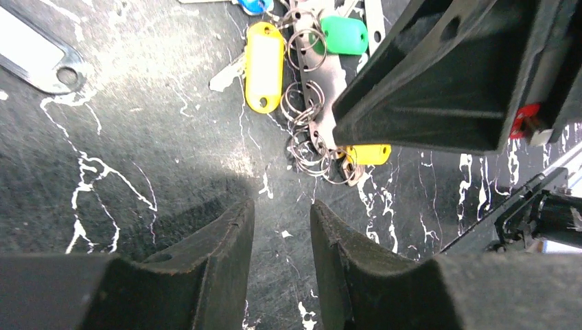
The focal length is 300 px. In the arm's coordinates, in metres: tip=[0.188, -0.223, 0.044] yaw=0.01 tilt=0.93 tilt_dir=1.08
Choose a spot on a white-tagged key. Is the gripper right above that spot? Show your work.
White-tagged key: at (233, 70)
Going straight down, the gripper lands at: (253, 193)
Offset right in the image ~ -0.012 m
Offset up in the image ~ 0.068 m
Image right, in the arm's axes = (cos(yaw), sin(yaw)) = (cos(0.01), sin(0.01)) = (1.000, 0.010)
Image up, in the arm's axes = (-sin(yaw), cos(yaw)) = (-0.010, 1.000)
Move = offset right * image right + offset up * image up = -0.012 * (1.000, 0.010) + 0.068 * (-0.010, 1.000) = (-0.013, 0.068) m
Target = tip + move = (0.188, -0.223) + (-0.013, 0.068) = (0.175, -0.155) m
Length of the move = sqrt((-0.013)**2 + 0.068**2) = 0.069 m
Lined up (within 0.02 m)? 0.069 >= 0.02, so no
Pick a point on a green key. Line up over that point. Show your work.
Green key: at (344, 30)
Going straight down, the gripper lands at: (253, 193)
Offset right in the image ~ 0.060 m
Offset up in the image ~ 0.100 m
Image right, in the arm's axes = (cos(yaw), sin(yaw)) = (cos(0.01), sin(0.01)) = (1.000, 0.010)
Image up, in the arm's axes = (-sin(yaw), cos(yaw)) = (-0.010, 1.000)
Move = offset right * image right + offset up * image up = 0.060 * (1.000, 0.010) + 0.100 * (-0.010, 1.000) = (0.059, 0.101) m
Target = tip + move = (0.188, -0.223) + (0.059, 0.101) = (0.247, -0.122) m
Length of the move = sqrt(0.059**2 + 0.101**2) = 0.117 m
Lined up before the move (within 0.02 m)? 0.117 >= 0.02, so no
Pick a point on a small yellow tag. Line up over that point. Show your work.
Small yellow tag: at (265, 42)
Going straight down, the gripper lands at: (253, 193)
Offset right in the image ~ 0.005 m
Offset up in the image ~ 0.085 m
Image right, in the arm's axes = (cos(yaw), sin(yaw)) = (cos(0.01), sin(0.01)) = (1.000, 0.010)
Image up, in the arm's axes = (-sin(yaw), cos(yaw)) = (-0.010, 1.000)
Move = offset right * image right + offset up * image up = 0.005 * (1.000, 0.010) + 0.085 * (-0.010, 1.000) = (0.004, 0.085) m
Target = tip + move = (0.188, -0.223) + (0.004, 0.085) = (0.192, -0.138) m
Length of the move = sqrt(0.004**2 + 0.085**2) = 0.085 m
Lined up before the move (within 0.02 m)? 0.085 >= 0.02, so no
